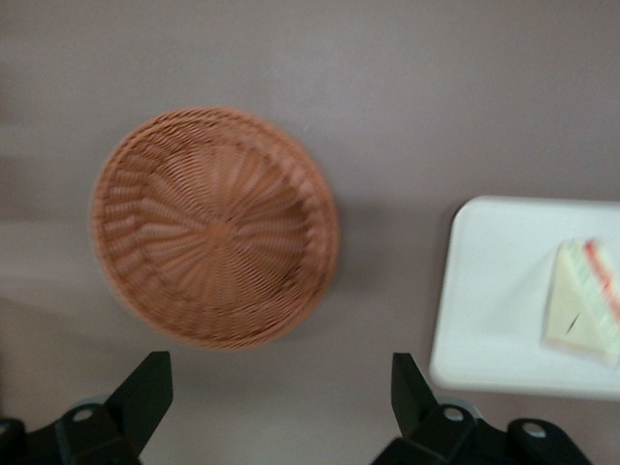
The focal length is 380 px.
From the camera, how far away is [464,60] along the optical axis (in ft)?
1.418

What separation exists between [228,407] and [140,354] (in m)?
0.152

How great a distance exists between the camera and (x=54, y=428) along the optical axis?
0.341 ft

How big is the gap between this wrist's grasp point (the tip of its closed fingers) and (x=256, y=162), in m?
0.331

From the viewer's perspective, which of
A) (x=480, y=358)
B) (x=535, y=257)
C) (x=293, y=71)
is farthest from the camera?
(x=480, y=358)

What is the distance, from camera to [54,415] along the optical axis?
581 mm

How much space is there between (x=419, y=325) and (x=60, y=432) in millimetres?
478

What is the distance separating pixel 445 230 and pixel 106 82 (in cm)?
45.9

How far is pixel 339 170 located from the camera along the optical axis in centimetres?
46.9

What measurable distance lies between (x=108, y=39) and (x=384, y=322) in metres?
0.495

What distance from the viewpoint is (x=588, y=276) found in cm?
48.8

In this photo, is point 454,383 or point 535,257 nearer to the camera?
point 535,257

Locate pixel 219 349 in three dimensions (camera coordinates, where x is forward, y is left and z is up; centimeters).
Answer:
(47.5, 11.8, -14.1)

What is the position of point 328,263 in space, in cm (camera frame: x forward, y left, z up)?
(43.9, -1.9, -3.0)

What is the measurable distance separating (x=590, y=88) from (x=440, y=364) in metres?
0.391

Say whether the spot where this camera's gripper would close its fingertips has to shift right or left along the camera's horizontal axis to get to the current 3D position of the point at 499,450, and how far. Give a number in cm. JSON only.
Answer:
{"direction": "right", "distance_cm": 6.1}

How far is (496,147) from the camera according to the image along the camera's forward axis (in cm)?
45.5

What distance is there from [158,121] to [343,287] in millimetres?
302

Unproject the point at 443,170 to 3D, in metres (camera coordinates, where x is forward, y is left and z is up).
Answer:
(0.464, -0.162, 0.083)

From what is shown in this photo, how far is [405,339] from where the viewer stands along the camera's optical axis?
52.5cm

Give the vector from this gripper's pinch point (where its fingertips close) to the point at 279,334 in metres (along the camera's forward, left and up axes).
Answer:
(0.302, 0.029, -0.068)

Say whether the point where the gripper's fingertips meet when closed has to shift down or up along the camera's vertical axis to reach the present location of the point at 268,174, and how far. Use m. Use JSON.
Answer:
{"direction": "up", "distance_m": 0.129}

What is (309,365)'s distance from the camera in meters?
0.541

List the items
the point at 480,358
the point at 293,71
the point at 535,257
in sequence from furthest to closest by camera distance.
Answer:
the point at 480,358 → the point at 535,257 → the point at 293,71

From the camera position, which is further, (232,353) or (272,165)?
(232,353)

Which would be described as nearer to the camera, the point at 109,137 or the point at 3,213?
the point at 109,137

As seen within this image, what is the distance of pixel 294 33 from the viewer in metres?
0.432
